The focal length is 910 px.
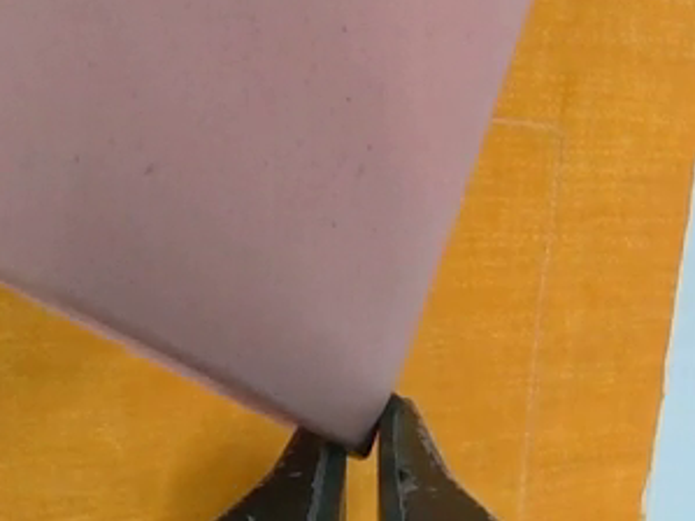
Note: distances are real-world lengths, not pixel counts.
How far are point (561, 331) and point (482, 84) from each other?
0.10m

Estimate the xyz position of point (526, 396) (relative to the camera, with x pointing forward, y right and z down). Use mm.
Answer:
(241, 48, 36)

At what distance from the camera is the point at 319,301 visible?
5.09 inches

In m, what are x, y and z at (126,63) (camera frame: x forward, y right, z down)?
(0.124, -0.029, -0.026)

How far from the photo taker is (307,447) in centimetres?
11.9

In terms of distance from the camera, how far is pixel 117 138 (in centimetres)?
12.1

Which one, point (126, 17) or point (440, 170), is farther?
point (440, 170)

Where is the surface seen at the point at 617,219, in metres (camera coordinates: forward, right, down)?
(0.241, 0.072, -0.011)

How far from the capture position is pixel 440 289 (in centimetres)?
22.2

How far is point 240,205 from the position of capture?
125 millimetres

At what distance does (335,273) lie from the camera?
0.13 metres

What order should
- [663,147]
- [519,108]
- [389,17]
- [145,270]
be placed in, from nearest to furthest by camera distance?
[145,270] → [389,17] → [519,108] → [663,147]

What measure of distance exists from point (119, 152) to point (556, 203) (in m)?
0.14

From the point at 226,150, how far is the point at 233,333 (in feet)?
0.08

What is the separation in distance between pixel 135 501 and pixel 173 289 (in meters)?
0.10

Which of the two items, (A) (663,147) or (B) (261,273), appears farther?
(A) (663,147)

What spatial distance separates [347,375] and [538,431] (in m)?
0.13

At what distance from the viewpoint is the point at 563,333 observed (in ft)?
0.79

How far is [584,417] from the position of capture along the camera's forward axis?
0.824 feet

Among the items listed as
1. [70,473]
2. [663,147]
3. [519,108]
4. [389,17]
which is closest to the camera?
[389,17]

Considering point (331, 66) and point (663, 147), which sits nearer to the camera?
point (331, 66)

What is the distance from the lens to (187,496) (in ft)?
0.67

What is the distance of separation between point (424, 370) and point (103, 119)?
0.410ft
